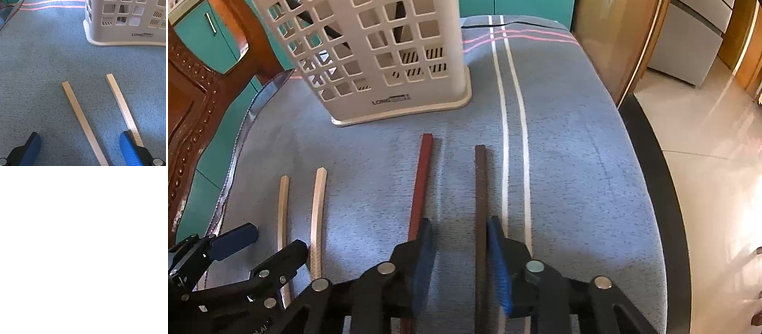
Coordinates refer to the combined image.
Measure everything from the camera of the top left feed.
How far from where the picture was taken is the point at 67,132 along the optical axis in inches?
4.60

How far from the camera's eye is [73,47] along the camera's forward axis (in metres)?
0.171

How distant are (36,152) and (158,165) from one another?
0.086m

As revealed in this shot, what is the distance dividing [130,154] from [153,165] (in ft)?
0.079

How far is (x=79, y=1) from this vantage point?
21.9 cm

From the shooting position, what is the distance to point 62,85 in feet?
0.463

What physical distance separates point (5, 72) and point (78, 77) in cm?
8.0

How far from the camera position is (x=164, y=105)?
0.434ft

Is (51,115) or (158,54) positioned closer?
(51,115)

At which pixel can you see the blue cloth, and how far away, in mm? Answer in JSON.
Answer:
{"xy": [44, 61], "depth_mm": 155}

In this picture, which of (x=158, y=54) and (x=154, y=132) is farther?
(x=158, y=54)

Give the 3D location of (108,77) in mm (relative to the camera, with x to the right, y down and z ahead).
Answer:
(27, -6, 149)

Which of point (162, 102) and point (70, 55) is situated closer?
point (162, 102)

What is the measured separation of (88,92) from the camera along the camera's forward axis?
13.9 centimetres

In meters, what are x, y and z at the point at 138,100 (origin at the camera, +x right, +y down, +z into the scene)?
(0.056, 0.017, 0.136)

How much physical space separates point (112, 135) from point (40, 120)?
6.6cm

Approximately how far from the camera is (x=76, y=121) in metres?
0.123

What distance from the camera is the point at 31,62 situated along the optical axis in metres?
0.152
